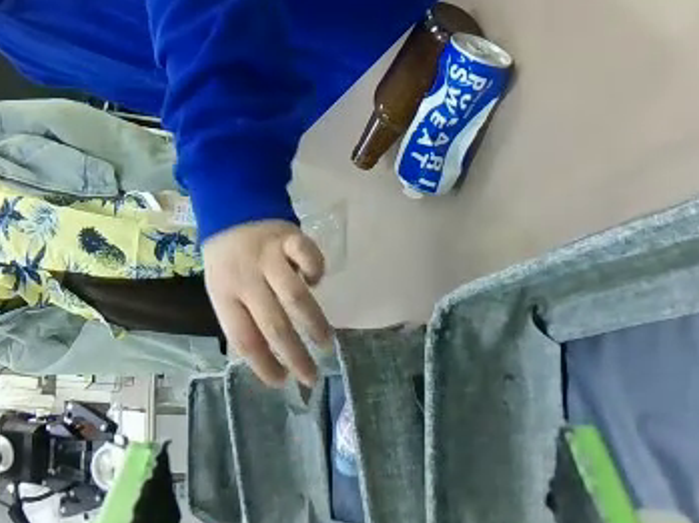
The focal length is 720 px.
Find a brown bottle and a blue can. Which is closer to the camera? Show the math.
Brown bottle: pixel (403, 87), depth ≈ 61.8 cm
Blue can: pixel (475, 69), depth ≈ 53.0 cm
Depths: 53.0 < 61.8
Answer: blue can
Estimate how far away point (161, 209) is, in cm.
121.1
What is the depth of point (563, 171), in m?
0.48
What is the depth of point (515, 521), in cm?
44.8
